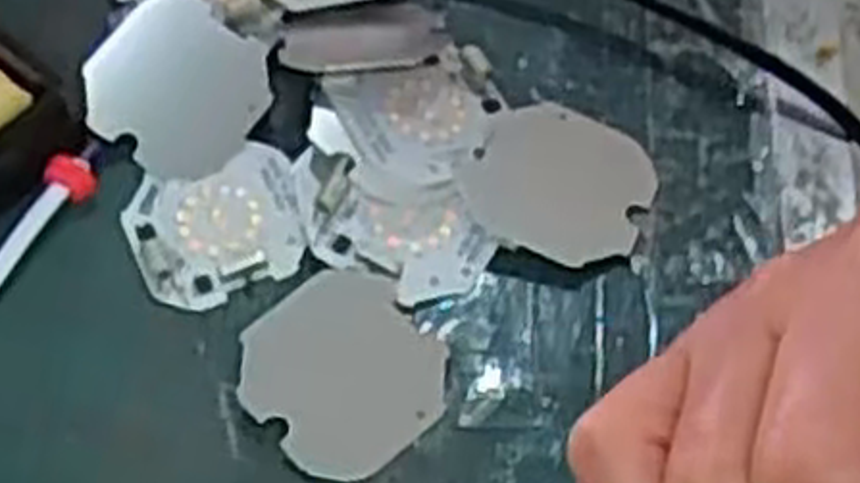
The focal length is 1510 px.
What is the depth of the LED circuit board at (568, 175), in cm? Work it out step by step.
Edge pixels: (457, 164), (635, 246)
Real size ≈ 5.2 cm
Size in pixels = √((635 - 457)² + (246 - 164)²) = 196 px
Distance = focal length × real size / size in pixels = 1510 × 5.2 / 196 = 40.1 cm
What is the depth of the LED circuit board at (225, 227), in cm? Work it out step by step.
Edge pixels: (128, 249), (299, 191)
Real size ≈ 4.7 cm
Size in pixels = √((299 - 128)² + (249 - 191)²) = 181 px
Distance = focal length × real size / size in pixels = 1510 × 4.7 / 181 = 39.2 cm
